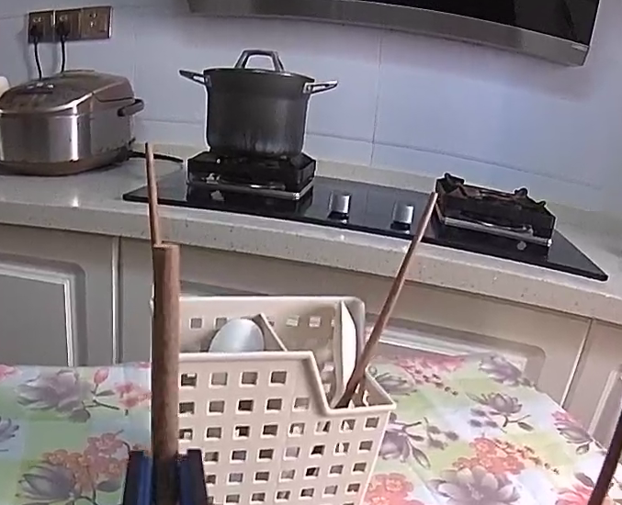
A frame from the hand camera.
- true distance the surface at <238, 434> to the surface at <113, 15> (meters): 1.32
- the surface at <238, 434> distance from viewpoint (meters): 0.32
- the surface at <324, 487> distance from lens (meters): 0.35
- depth of the surface at <113, 15> (meters): 1.32
- the surface at <582, 228> distance from viewpoint (meters): 1.22
- farther from lens, the surface at <504, 438> or the surface at <194, 129>: surface at <194, 129>
- camera depth of the surface at <142, 100> (meters): 1.37
